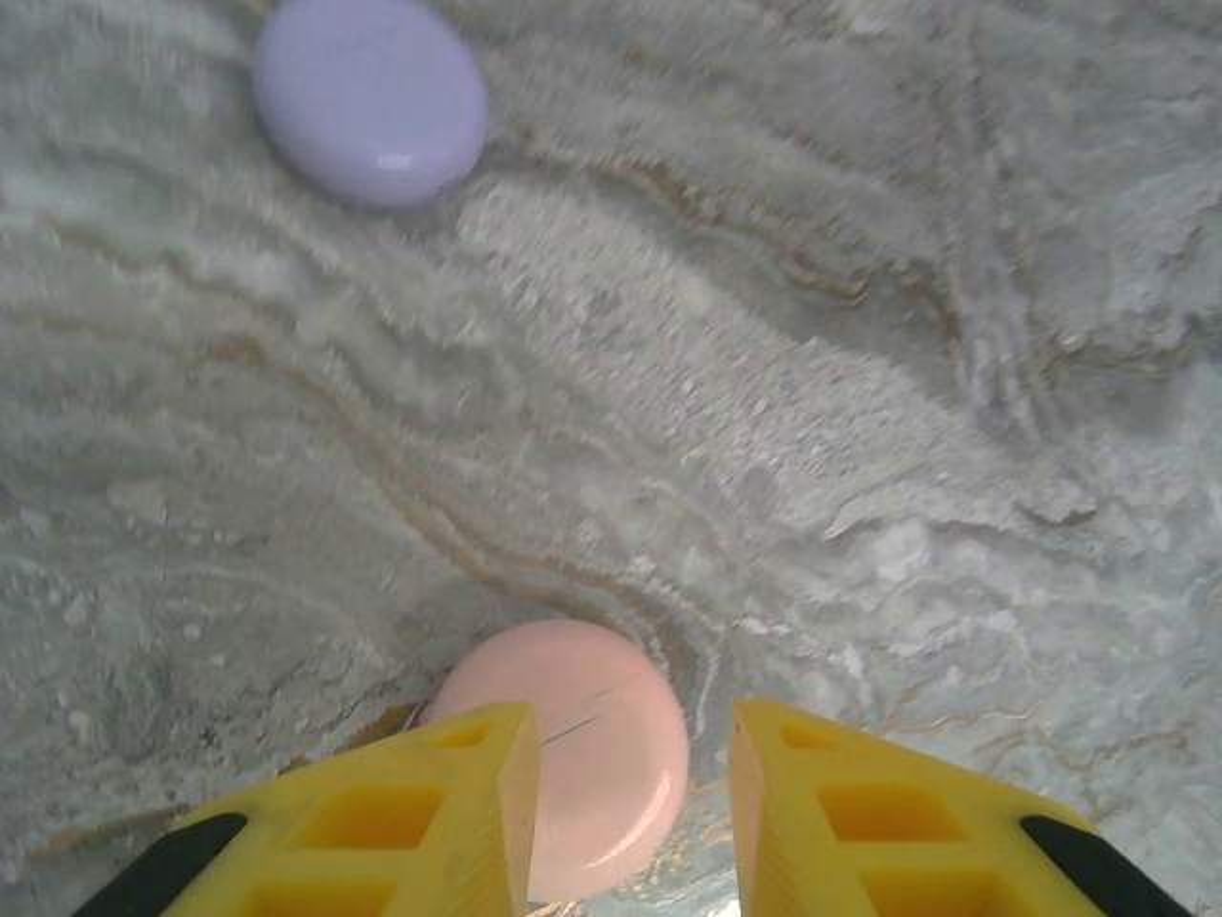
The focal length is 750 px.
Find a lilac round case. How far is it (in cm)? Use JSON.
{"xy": [371, 94], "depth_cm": 15.6}
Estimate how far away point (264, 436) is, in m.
0.149
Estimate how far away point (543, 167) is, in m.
0.193
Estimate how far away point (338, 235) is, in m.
0.165
